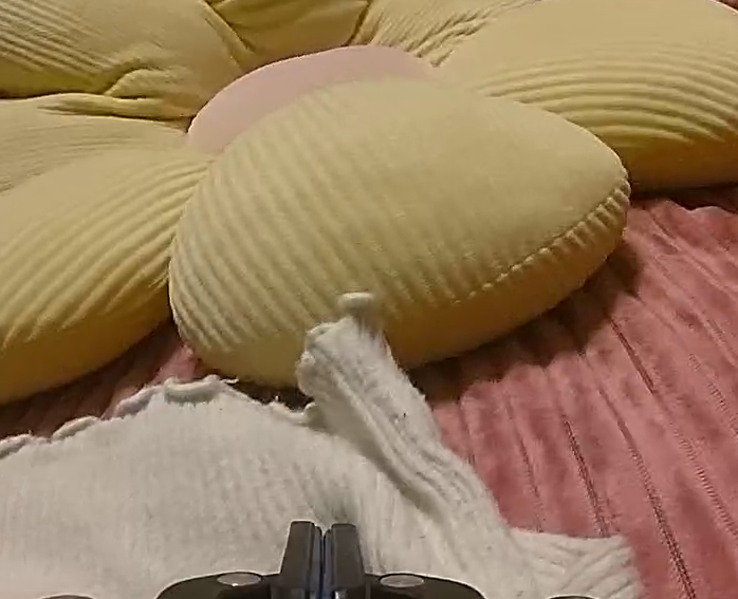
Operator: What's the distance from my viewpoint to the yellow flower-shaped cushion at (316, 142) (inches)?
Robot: Depth: 9.9 inches.
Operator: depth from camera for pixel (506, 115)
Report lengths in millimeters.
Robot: It's 247 millimeters away.
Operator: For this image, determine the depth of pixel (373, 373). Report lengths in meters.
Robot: The depth is 0.178 meters.
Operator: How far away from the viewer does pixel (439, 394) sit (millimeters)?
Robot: 208 millimeters, roughly.
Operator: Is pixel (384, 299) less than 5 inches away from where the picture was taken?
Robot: no
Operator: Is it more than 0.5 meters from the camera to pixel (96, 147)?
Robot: no
